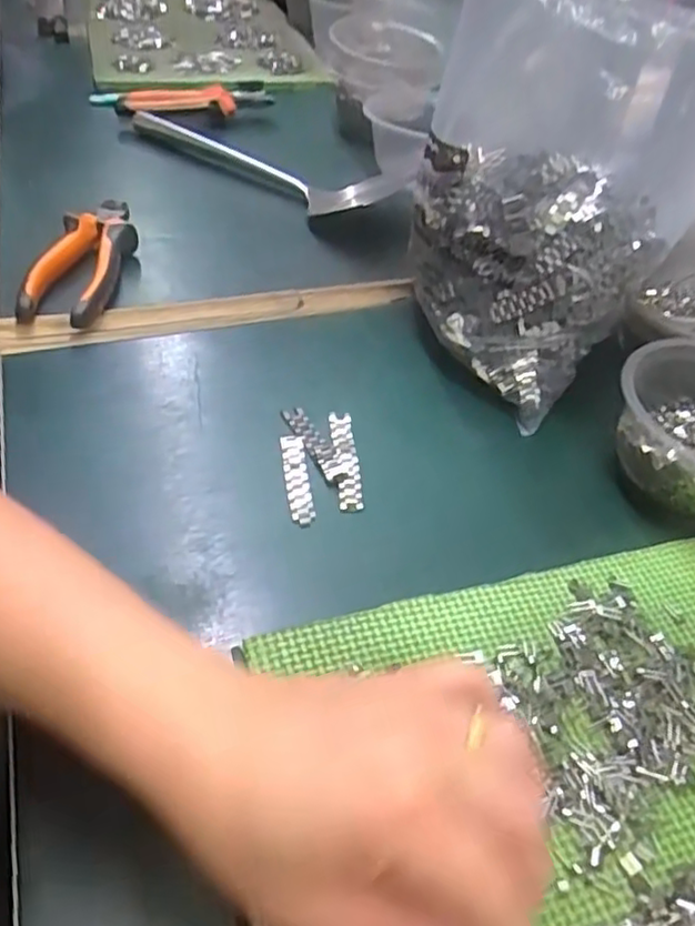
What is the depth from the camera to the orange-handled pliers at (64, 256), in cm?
50.8
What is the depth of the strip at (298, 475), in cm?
39.6
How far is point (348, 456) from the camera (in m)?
0.411
